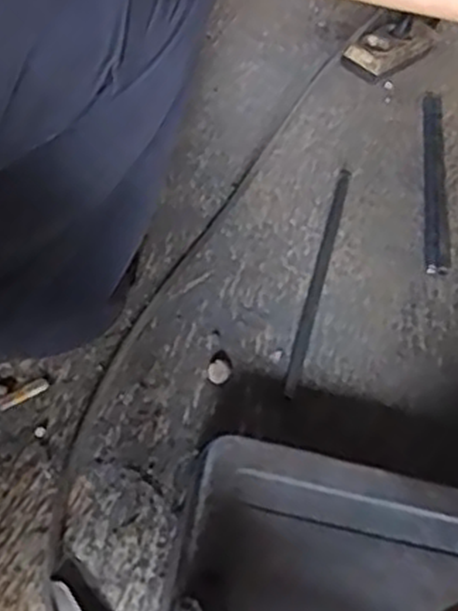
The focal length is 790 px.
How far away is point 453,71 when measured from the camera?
1018 mm

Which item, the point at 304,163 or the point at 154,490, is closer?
the point at 154,490

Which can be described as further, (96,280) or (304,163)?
(304,163)

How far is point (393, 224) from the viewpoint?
839 millimetres

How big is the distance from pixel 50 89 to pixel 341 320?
1.475ft

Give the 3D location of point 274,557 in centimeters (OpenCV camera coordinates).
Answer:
(2.9, 15.8, 55.5)

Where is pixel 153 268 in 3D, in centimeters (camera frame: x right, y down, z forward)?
(-7.4, -3.8, 77.2)

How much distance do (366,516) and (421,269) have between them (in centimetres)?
30.6

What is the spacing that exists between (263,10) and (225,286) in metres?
0.508

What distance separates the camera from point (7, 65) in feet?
1.202

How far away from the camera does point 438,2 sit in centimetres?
24.9

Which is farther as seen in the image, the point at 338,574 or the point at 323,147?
the point at 323,147

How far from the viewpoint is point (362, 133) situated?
0.929 metres

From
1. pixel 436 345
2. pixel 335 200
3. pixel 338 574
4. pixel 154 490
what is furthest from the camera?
pixel 335 200

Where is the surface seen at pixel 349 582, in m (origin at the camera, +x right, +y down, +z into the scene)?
(0.077, 0.171, 0.553)

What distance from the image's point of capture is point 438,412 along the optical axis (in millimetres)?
710

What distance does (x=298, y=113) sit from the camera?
946 millimetres

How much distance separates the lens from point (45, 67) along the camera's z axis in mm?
368

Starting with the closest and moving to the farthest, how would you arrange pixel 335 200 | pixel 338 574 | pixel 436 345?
pixel 338 574
pixel 436 345
pixel 335 200

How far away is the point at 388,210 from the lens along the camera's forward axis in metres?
0.850

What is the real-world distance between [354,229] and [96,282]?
346 mm

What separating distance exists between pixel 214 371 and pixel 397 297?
8.13 inches

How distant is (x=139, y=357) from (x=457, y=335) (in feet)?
0.986
